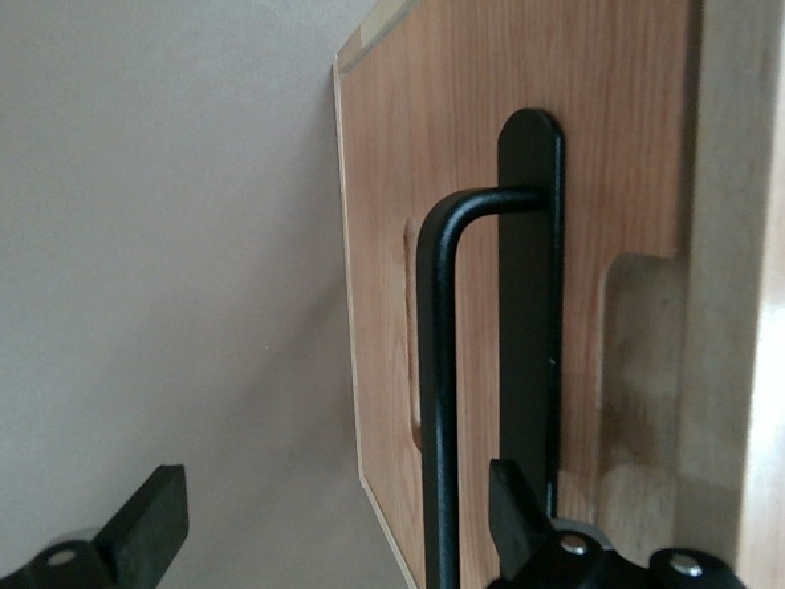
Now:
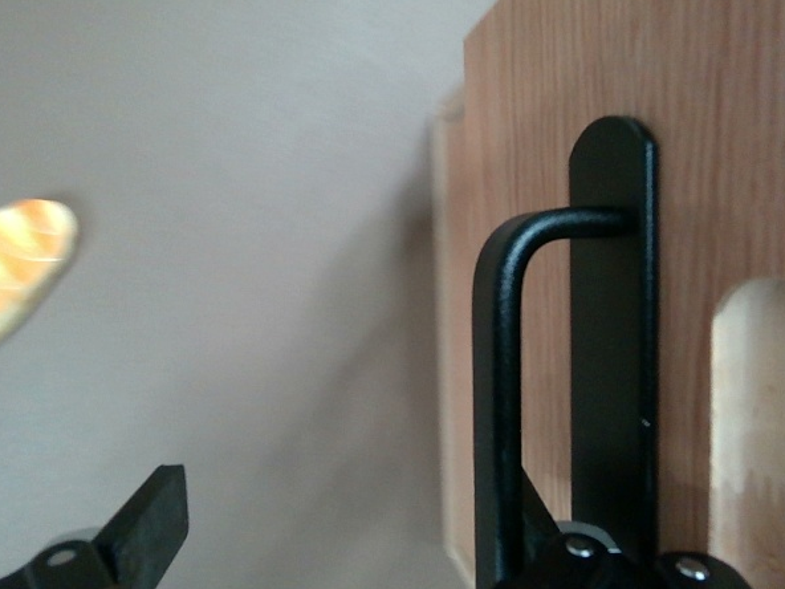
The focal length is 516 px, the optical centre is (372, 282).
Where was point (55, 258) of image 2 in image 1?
out of view
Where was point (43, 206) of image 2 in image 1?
out of view
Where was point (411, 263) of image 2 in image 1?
[314, 216]
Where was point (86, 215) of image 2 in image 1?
out of view
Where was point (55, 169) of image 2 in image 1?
out of view
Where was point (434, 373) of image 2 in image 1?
[340, 322]
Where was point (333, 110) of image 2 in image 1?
[227, 61]
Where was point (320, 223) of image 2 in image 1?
[219, 178]
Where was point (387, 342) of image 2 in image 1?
[294, 294]
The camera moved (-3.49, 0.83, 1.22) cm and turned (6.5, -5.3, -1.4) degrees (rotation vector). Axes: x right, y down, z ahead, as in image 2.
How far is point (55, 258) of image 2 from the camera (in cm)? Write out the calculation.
Match in image 1: out of view, so can't triangulate
Depth by eye ≈ 31.3 cm
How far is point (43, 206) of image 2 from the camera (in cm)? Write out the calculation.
Match in image 1: out of view, so can't triangulate
Depth by eye ≈ 30.9 cm
